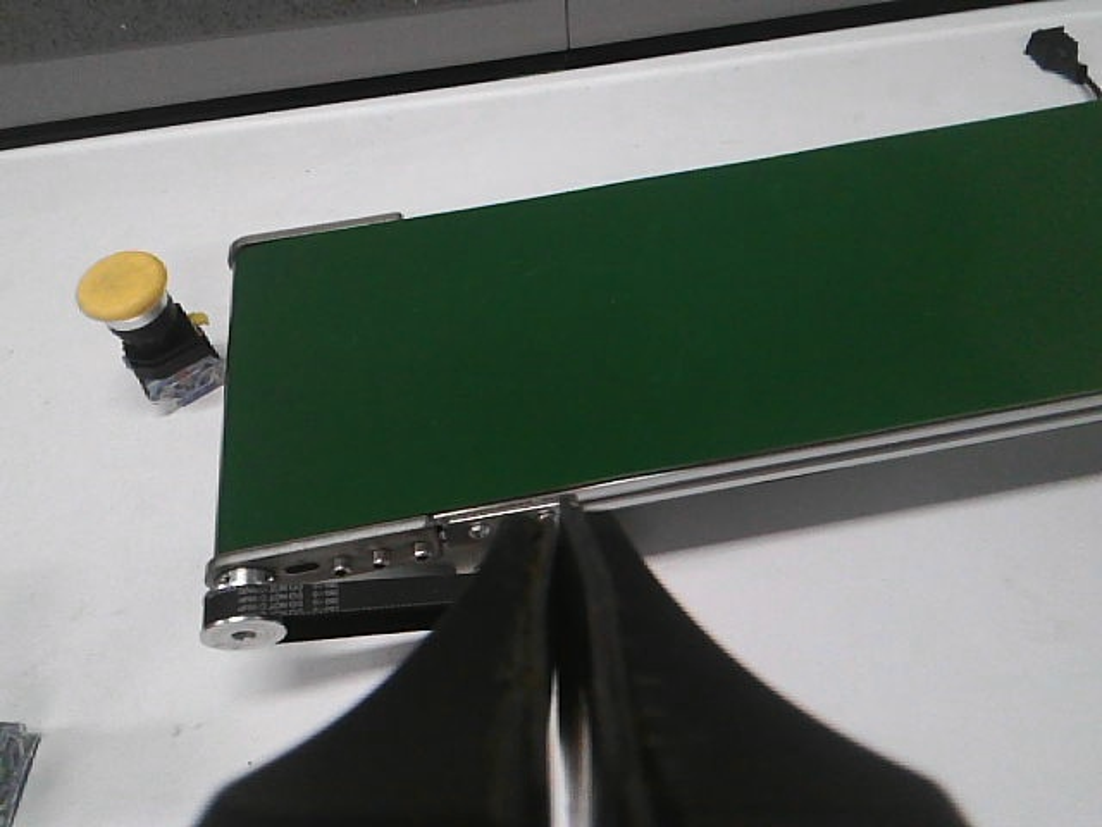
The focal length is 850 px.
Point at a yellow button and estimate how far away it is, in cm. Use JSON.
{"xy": [124, 285], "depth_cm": 36.8}
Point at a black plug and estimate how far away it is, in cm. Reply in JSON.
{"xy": [1054, 50], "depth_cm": 52.1}
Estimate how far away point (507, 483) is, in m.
0.308
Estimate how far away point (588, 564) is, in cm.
9.6
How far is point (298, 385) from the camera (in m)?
0.339
